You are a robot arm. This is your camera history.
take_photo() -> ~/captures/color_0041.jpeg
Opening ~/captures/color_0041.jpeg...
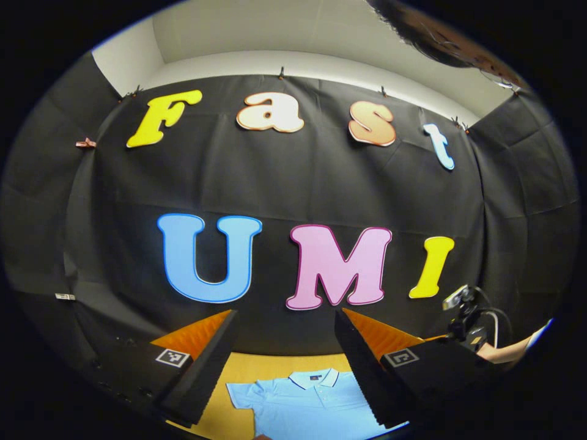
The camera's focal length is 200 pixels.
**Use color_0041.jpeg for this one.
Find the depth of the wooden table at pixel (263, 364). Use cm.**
About 55.9 cm.

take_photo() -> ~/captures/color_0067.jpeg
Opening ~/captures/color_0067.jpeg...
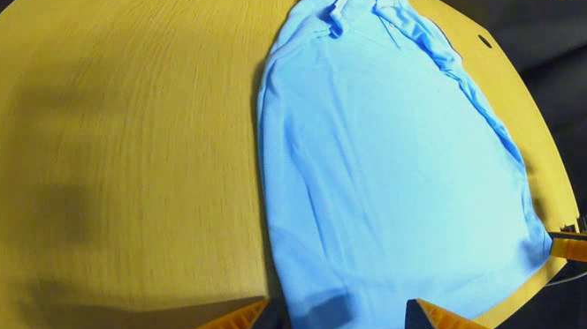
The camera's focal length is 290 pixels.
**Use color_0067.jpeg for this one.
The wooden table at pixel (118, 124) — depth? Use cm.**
About 15.2 cm.

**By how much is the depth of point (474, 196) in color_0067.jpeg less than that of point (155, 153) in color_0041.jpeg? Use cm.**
26.0 cm.

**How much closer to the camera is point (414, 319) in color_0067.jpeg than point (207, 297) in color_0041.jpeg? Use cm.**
42.3 cm.

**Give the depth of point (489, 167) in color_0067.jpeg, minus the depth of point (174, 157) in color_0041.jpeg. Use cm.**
-23.9 cm.

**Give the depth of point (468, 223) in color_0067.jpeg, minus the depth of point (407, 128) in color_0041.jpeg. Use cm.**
-42.9 cm.

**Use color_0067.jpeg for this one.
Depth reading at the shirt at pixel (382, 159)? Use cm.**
About 21.9 cm.

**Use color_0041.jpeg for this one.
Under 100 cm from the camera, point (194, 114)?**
Yes.

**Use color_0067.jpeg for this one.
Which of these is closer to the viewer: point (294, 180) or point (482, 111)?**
Point (294, 180).

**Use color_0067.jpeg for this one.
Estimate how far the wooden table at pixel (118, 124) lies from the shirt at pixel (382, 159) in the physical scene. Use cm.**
About 19.6 cm.

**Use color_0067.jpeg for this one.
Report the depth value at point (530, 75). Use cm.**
About 69.7 cm.

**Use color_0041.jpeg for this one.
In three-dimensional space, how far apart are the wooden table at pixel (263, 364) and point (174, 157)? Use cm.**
About 90.4 cm.

